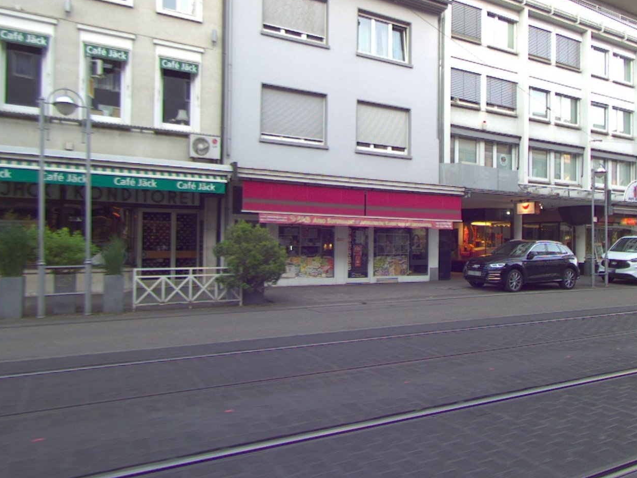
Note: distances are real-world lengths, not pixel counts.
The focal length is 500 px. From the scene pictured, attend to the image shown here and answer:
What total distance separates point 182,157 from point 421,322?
32.2ft

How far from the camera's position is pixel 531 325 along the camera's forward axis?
26.7 feet

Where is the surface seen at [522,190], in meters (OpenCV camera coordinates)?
(8.24, -1.87, 19.73)

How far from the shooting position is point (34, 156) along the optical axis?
1255 centimetres

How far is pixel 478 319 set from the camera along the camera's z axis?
8.81 metres

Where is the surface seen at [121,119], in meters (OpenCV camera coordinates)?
(-5.59, -3.26, 14.82)

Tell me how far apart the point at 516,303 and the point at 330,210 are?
651 cm

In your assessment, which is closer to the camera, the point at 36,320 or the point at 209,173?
the point at 36,320

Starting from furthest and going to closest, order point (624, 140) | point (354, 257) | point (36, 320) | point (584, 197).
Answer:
1. point (624, 140)
2. point (584, 197)
3. point (354, 257)
4. point (36, 320)

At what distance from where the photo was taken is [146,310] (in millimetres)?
11256

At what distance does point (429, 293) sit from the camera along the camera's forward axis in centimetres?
1463

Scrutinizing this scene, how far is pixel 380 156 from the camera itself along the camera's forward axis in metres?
18.6

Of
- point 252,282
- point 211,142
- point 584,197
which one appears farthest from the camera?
point 584,197

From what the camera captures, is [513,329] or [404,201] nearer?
[513,329]

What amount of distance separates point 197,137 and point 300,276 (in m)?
5.43

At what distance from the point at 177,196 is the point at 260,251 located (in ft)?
14.2

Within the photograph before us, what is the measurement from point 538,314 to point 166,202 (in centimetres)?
1078

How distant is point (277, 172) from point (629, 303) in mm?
9815

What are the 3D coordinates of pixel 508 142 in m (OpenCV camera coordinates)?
(8.68, -4.24, 22.43)

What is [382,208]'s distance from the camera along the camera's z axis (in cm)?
1694

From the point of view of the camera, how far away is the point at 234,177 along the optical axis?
1615 centimetres

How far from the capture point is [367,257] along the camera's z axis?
60.2 feet

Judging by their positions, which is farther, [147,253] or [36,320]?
[147,253]
